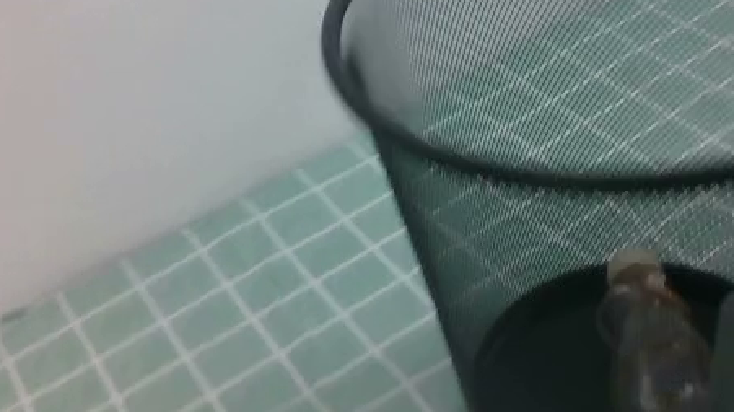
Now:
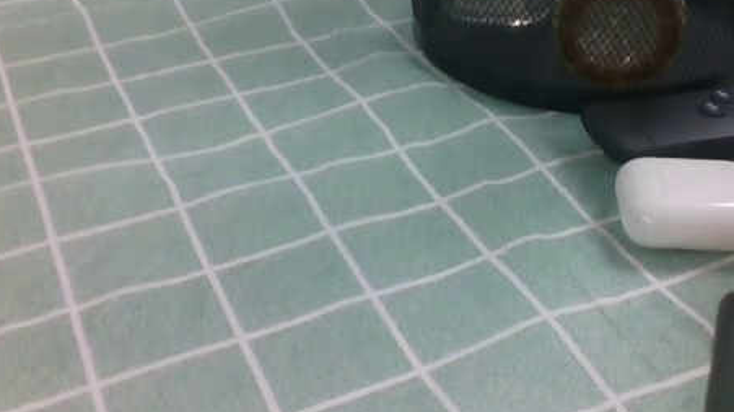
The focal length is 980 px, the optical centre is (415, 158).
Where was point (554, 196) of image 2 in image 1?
out of view
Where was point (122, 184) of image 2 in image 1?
out of view
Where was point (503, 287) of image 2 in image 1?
out of view
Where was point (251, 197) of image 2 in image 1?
out of view
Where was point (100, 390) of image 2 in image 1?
out of view
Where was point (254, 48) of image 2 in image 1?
out of view
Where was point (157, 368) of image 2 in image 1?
out of view
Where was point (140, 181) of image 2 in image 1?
out of view
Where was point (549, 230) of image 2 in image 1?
out of view
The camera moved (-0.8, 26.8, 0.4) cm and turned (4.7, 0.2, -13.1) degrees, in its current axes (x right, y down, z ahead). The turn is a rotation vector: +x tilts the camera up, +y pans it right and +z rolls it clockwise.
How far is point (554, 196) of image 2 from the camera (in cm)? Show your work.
Match in image 1: out of view, so can't triangulate
Depth by eye: about 39.4 cm
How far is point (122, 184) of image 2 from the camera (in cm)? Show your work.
Match in image 1: out of view, so can't triangulate
Depth by eye: about 40.6 cm
